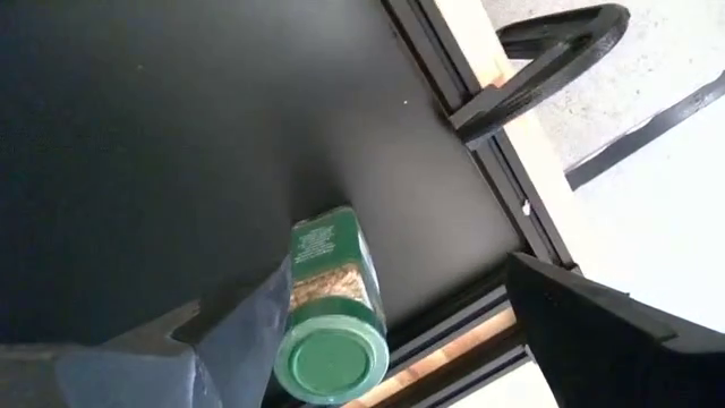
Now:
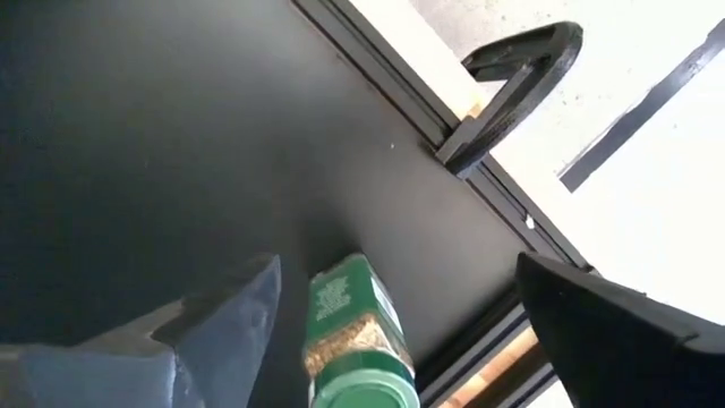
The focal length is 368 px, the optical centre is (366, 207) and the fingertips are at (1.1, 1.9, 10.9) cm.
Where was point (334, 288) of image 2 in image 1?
[318, 235]
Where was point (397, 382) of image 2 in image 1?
[370, 334]
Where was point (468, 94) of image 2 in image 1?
[494, 65]
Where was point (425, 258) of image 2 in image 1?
[413, 225]
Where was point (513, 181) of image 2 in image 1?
[520, 164]
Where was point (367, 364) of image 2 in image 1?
[343, 311]
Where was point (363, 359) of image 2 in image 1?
[339, 306]
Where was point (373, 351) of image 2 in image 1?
[351, 300]
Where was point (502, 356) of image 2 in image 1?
[469, 336]
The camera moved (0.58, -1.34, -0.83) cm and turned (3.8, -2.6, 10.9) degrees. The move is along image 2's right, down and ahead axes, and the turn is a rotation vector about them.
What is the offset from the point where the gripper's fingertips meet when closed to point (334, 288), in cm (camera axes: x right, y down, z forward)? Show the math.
In image 1: (318, 235)
Lens distortion: small
Corrected for the turn = (318, 235) rotated by (-3.8, 2.6, -10.9) degrees = (343, 266)
Disparity in y = 266 - 288 = -22 px
Pixels from centre = 266 - 207 = 59 px
Depth = (focal length * move down - pixels from centre * move ahead) / disparity = (368 * (-1.34) - 59 * (-0.83)) / (-22) = (-493.12 - (-48.97)) / (-22) = -444.15 / (-22) = 20.2 cm
Right of the camera = (x - centre x) * depth / focal length = (334 - 366) * 20.2 / 368 = -1.8 cm
Down from the camera = (y - centre y) * depth / focal length = (288 - 207) * 20.2 / 368 = 4.4 cm
From the fingertips = (right, down, depth) - fingertips = (-1.8, 4.4, 20.2) - (1.1, 1.9, 10.9) = (-2.9, 2.5, 9.3) cm
Is that point where the fingertips would close? no
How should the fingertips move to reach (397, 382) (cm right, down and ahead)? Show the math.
In image 1: (370, 334)
Lens distortion: small
Corrected for the turn = (370, 334) rotated by (-3.8, 2.6, -10.9) degrees = (414, 358)
Disparity in y = 358 - 382 = -24 px
Pixels from centre = 358 - 207 = 151 px
Depth = (focal length * move down - pixels from centre * move ahead) / disparity = (368 * (-1.34) - 151 * (-0.83)) / (-24) = (-493.12 - (-125.33)) / (-24) = -367.79 / (-24) = 15.3 cm
Right of the camera = (x - centre x) * depth / focal length = (397 - 366) * 15.3 / 368 = 1.3 cm
Down from the camera = (y - centre y) * depth / focal length = (382 - 207) * 15.3 / 368 = 7.3 cm
From the fingertips = (right, down, depth) - fingertips = (1.3, 7.3, 15.3) - (1.1, 1.9, 10.9) = (0.2, 5.4, 4.4) cm
Is that point where the fingertips would close? no
